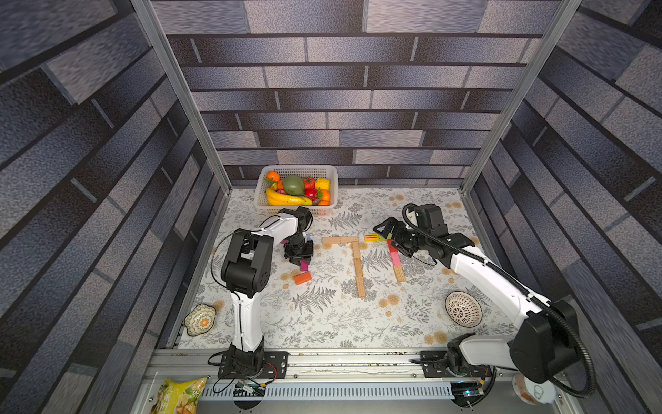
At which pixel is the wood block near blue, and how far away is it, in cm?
(355, 246), 101.7 cm
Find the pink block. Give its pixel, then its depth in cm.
(396, 261), 97.4 cm
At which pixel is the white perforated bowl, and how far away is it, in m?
(462, 307), 0.849 m
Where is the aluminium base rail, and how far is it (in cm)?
(389, 381), 73.4 cm
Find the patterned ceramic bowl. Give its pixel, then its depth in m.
(202, 318), 0.839 m
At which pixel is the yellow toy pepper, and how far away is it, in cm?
(324, 184), 116.0 cm
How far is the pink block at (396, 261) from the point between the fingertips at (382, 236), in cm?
19.6
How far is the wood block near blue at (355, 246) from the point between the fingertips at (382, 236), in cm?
20.7
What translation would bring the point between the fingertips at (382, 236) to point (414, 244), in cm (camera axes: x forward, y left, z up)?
-13.4, -6.3, -0.9
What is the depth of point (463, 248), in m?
0.568
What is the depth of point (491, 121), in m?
1.006
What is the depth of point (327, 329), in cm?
82.3
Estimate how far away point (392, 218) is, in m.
0.745
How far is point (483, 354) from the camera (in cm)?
58.1
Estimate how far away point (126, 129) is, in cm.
66.0
